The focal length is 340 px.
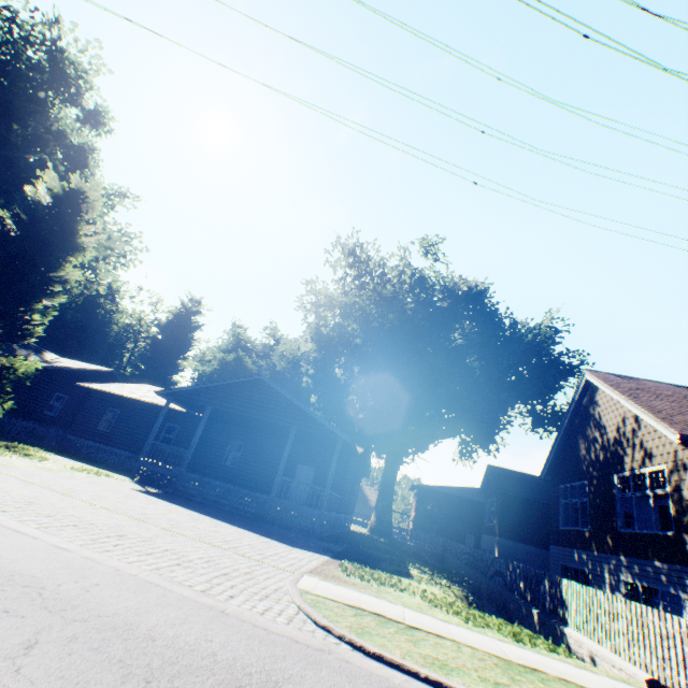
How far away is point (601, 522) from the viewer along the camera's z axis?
14.0 meters

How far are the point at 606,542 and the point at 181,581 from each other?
15798mm

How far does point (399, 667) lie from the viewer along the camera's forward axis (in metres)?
4.03

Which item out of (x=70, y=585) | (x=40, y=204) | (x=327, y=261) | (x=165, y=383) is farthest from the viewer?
(x=165, y=383)

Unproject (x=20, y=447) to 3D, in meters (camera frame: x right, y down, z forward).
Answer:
(-15.92, 5.11, 16.95)

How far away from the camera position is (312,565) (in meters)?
8.80

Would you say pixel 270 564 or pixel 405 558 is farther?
pixel 405 558

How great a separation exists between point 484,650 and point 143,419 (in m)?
25.1

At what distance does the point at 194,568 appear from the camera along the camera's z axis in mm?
5582

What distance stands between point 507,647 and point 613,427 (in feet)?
39.1

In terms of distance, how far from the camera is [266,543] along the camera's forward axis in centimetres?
1017

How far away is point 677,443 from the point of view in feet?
35.5

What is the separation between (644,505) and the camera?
18094mm

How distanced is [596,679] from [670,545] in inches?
294

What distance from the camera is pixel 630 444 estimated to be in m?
13.1

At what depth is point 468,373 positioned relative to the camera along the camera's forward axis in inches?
1425

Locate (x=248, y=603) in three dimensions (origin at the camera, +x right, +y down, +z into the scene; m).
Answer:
(-1.31, 3.57, 4.73)

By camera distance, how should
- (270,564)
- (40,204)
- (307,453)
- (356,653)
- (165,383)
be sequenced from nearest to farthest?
(356,653)
(270,564)
(40,204)
(307,453)
(165,383)

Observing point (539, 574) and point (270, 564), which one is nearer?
point (270, 564)

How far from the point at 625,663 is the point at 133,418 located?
27.2m

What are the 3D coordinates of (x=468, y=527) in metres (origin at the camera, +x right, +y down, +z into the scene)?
(16.91, 24.96, 46.84)

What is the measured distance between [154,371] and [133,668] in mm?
51723

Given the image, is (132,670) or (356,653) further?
(356,653)
